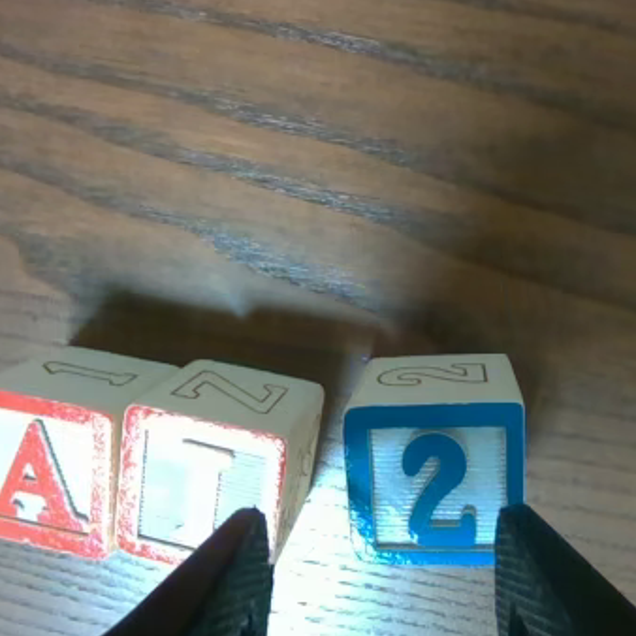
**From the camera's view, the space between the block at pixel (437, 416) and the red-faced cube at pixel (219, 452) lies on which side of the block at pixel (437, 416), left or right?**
Left.

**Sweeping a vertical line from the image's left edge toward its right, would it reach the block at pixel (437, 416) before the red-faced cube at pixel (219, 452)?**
No.

